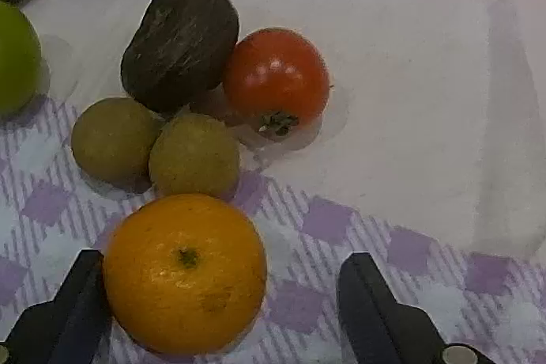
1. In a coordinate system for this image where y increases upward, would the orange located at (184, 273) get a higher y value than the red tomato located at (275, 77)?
no
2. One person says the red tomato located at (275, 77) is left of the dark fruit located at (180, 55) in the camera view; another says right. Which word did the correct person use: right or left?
right
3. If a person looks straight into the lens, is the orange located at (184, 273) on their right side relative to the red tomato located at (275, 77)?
yes
